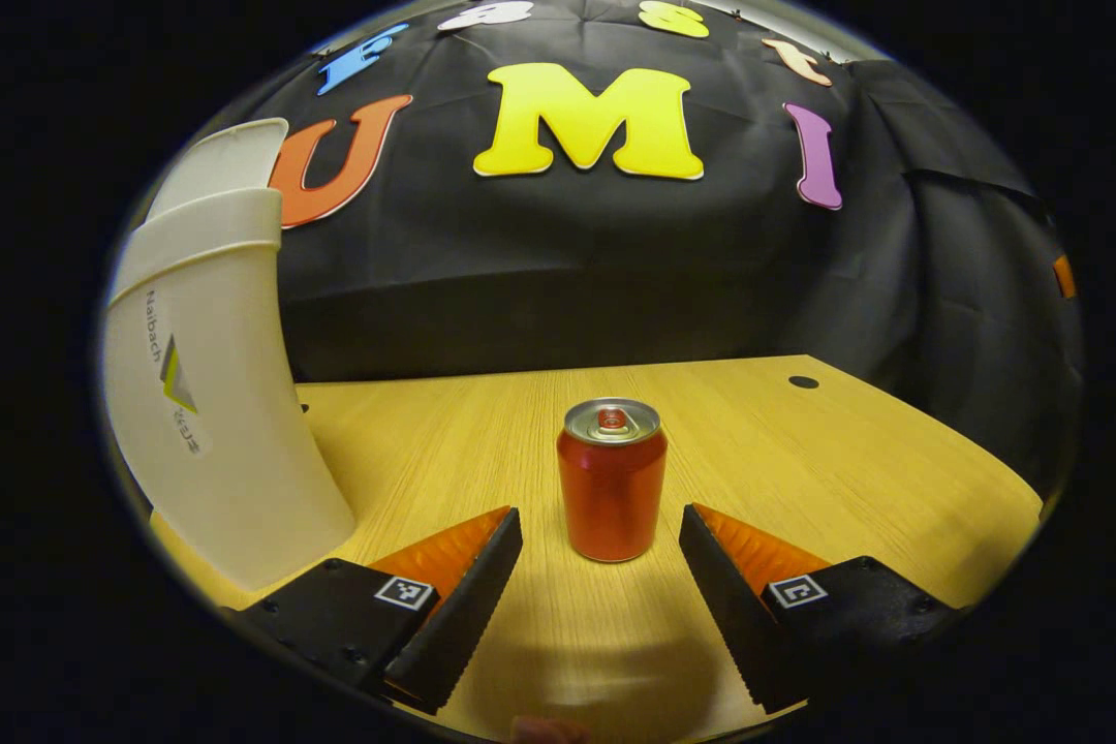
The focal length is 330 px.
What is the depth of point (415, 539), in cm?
20.3
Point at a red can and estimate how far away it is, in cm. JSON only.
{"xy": [612, 445], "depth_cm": 15.8}
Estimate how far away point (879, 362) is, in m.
0.655
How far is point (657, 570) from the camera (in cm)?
18.7
